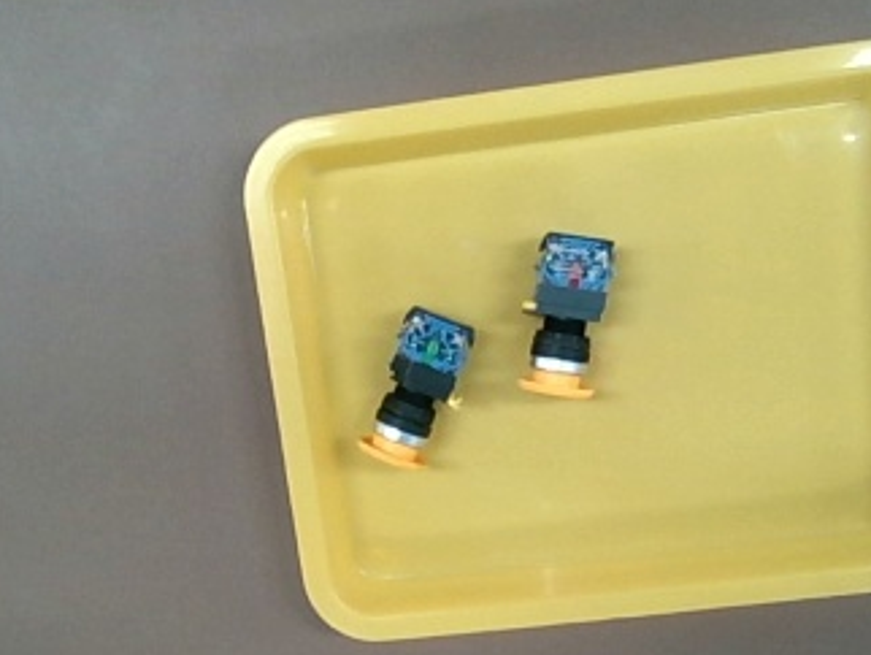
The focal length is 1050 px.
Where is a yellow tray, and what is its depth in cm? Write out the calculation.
Location: (764, 450)
Opposite edges: (590, 81), (650, 613)
Size in the image = √((650 - 590)² + (613 - 81)²) = 535 px
Physical size ≈ 26.6 cm
Distance from the camera = focal length · physical size / size in the image = 1050 · 26.6 / 535 = 52.2 cm
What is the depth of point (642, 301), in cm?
53.3
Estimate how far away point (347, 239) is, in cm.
53.4
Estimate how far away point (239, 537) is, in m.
0.57
